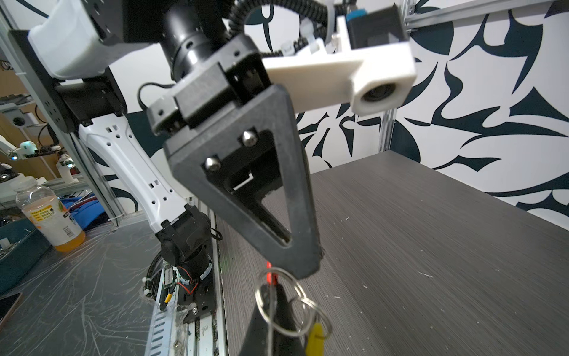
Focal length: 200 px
<question>Estimate how far from the lens the spot at pixel (97, 111) is. Roughly is fine. Tell me briefly.</question>
<answer>From where the picture was taken, the spot at pixel (97, 111) is about 0.32 m away.</answer>
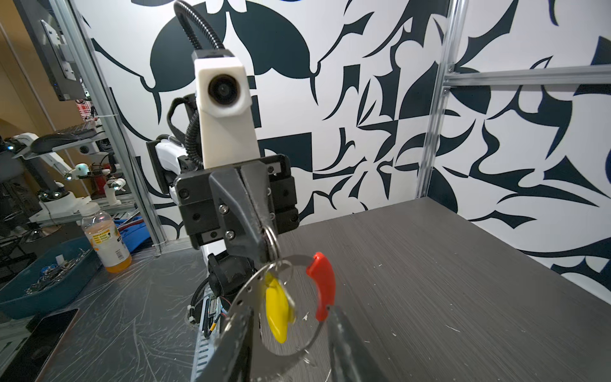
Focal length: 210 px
<question>Estimate how far from the lens the spot at pixel (437, 228) is. Roughly is fine. Tell me briefly.</question>
<answer>From where the picture was taken, the spot at pixel (437, 228) is about 0.69 m away.</answer>
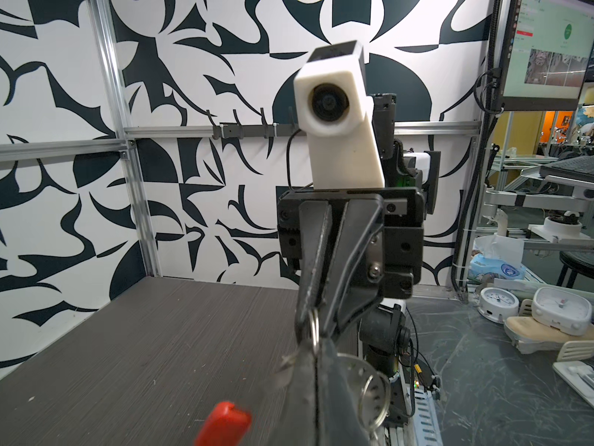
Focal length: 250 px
<question>Estimate how far from the lens the spot at pixel (252, 255) is. Roughly is fine. Tell me briefly.</question>
<answer>From where the picture was taken, the spot at pixel (252, 255) is about 0.86 m away.</answer>
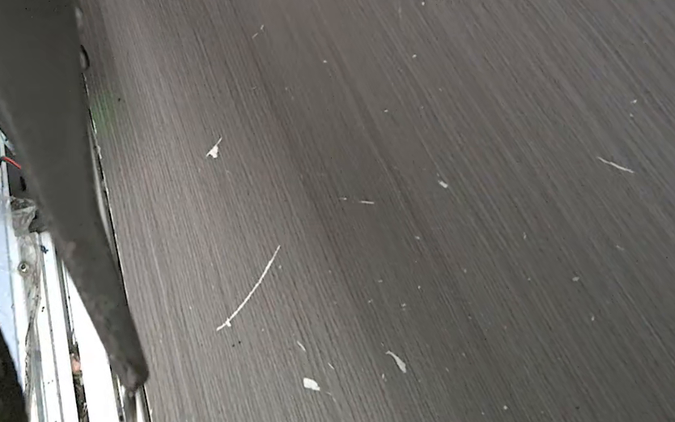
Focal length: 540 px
<question>Estimate how far from the lens the spot at pixel (620, 375) is. Roughly is fine. Tell me briefly.</question>
<answer>From where the picture was taken, the spot at pixel (620, 375) is about 0.43 m away.</answer>
